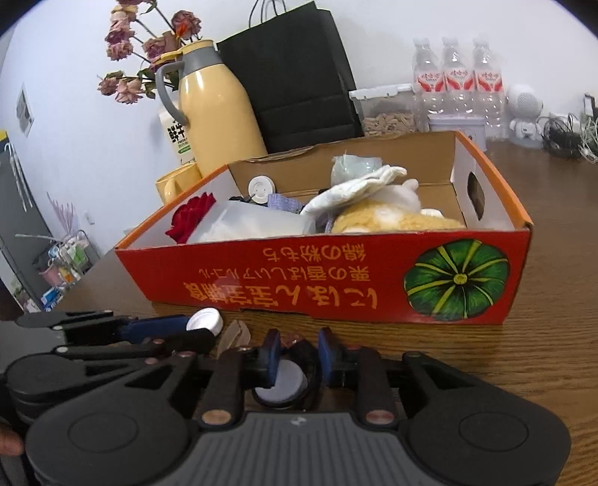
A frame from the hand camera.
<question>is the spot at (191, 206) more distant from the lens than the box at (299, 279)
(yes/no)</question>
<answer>Yes</answer>
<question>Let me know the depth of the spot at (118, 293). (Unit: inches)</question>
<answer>About 12.4 in</answer>
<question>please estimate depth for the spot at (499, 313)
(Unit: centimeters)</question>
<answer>About 13.1 cm</answer>
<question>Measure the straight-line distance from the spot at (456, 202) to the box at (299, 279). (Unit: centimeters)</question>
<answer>About 21.3 cm</answer>
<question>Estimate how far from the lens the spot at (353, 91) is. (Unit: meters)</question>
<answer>About 0.421 m</answer>
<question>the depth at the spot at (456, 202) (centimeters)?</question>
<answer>About 26.3 cm</answer>
